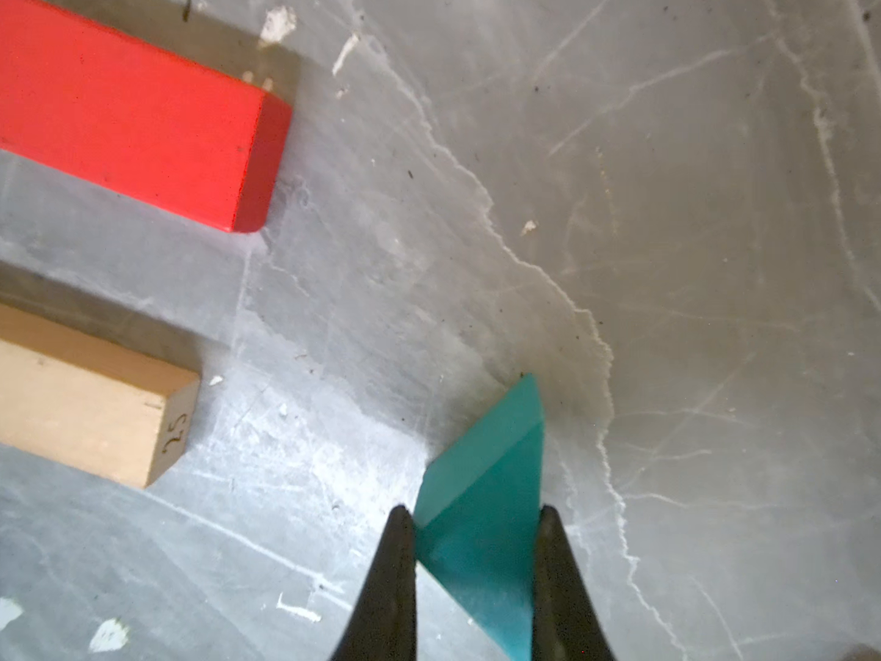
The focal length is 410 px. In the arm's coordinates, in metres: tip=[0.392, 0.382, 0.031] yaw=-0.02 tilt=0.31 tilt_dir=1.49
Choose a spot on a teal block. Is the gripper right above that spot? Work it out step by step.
Teal block: at (475, 514)
Spot straight below the gripper: (459, 529)
Offset right in the picture ≈ 0.003 m
Offset up in the picture ≈ 0.010 m
Picture right, in the arm's axes = (cos(yaw), sin(yaw)) = (cos(-0.02), sin(-0.02)) = (1.000, -0.020)
Picture up, in the arm's axes = (-sin(yaw), cos(yaw)) = (0.020, 1.000)
Move = offset right × picture right + offset up × picture up = 0.003 × (1.000, -0.020) + 0.010 × (0.020, 1.000) = (0.003, 0.010) m
Goal = tip + move = (0.392, 0.382) + (0.003, 0.010) = (0.395, 0.392) m
Length of the move = √(0.003² + 0.010²) = 0.010 m
Lined up (within 0.02 m)? 0.010 < 0.02, so yes
